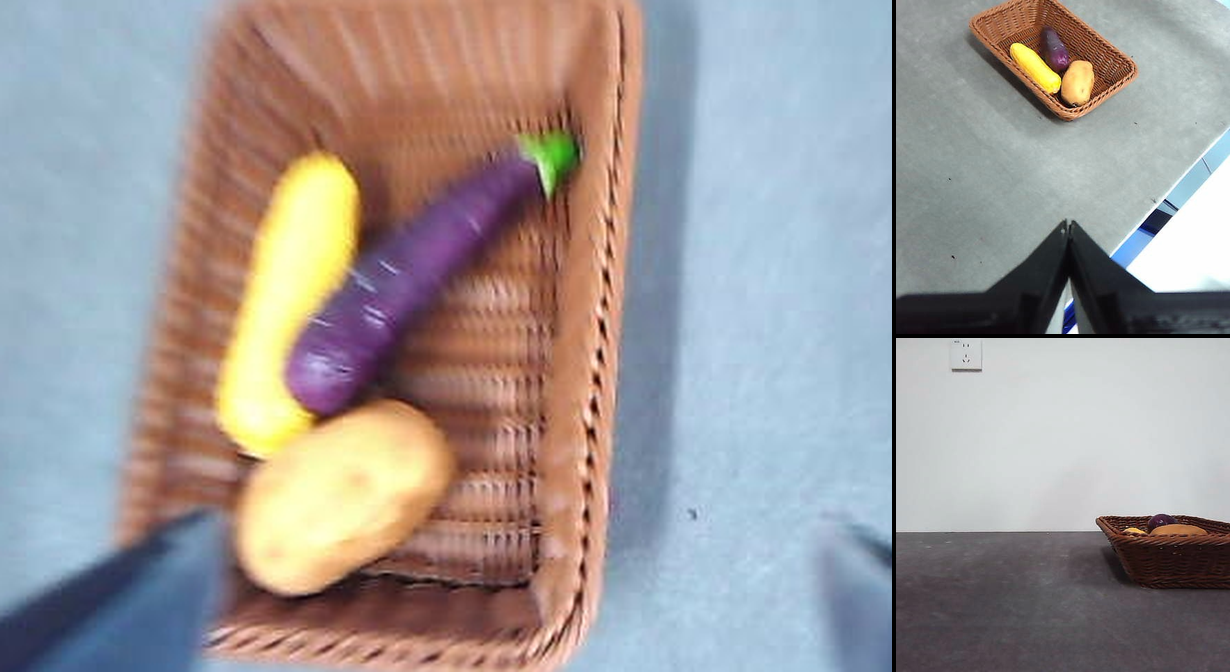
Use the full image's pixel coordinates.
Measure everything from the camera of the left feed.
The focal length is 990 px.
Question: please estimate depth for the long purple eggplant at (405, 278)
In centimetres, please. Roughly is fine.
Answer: 38

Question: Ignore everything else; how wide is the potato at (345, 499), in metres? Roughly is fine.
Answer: 0.05

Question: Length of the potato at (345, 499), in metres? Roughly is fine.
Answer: 0.09

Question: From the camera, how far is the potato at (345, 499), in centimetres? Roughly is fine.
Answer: 37

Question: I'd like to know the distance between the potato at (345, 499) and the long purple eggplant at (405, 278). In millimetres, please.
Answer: 86

